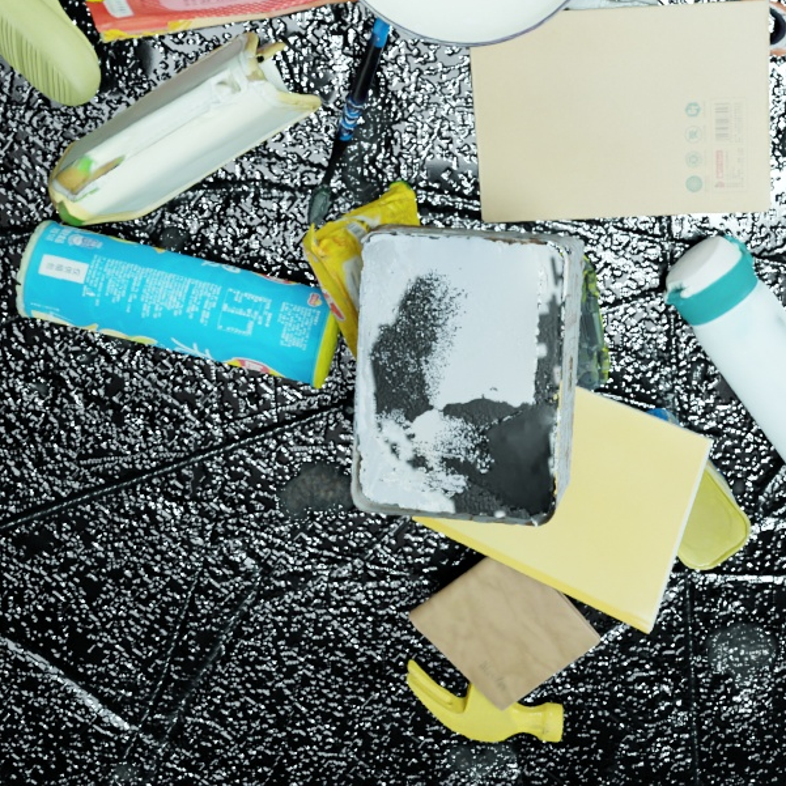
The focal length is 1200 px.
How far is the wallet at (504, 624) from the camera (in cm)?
91.1
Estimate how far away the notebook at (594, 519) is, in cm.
85.8
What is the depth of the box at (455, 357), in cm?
79.0
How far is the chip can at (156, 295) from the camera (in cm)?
84.2
